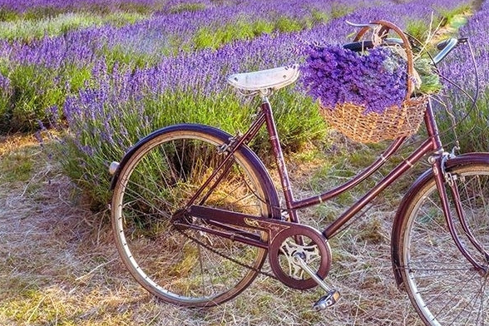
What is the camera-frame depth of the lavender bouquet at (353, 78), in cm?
142.5
